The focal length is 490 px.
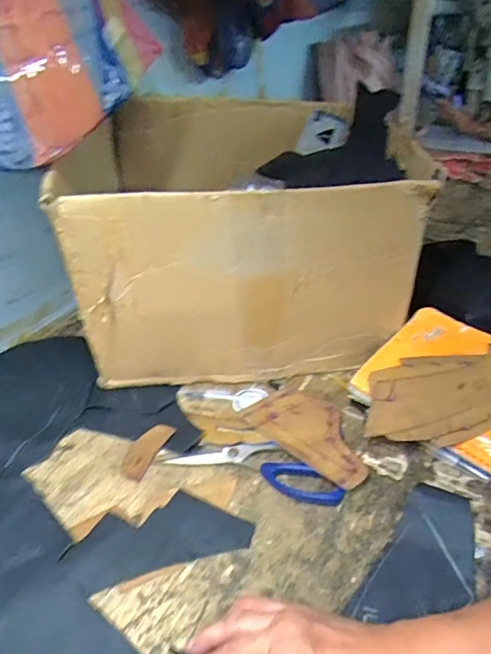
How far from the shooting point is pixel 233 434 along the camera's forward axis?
0.493m

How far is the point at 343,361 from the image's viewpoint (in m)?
0.569

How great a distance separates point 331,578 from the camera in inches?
14.85

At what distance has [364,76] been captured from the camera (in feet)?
4.091

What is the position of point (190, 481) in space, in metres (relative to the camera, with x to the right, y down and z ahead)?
(-0.052, 0.147, 0.462)

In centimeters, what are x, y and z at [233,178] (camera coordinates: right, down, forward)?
(-1.9, -23.5, 77.1)

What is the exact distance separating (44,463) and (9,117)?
0.321 m

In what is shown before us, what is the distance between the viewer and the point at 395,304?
21.02 inches

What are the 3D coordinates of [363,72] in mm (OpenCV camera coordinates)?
(301, -650, 1240)

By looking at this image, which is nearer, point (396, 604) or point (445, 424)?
point (396, 604)

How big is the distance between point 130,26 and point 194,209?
0.221 m

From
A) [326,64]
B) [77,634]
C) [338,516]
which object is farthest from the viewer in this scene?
[326,64]

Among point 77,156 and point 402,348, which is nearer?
point 402,348

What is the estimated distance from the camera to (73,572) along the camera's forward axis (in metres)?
0.389

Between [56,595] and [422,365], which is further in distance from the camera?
[422,365]

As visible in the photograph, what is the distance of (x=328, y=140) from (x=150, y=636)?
0.668 metres

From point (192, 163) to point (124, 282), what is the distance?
350 millimetres

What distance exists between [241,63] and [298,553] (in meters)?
0.803

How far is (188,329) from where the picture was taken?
50.1cm

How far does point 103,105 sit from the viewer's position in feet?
1.574

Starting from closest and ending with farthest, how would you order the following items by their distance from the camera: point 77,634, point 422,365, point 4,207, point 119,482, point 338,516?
point 77,634, point 338,516, point 119,482, point 422,365, point 4,207

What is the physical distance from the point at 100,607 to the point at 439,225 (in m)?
0.800

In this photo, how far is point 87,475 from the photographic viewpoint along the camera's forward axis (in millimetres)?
472
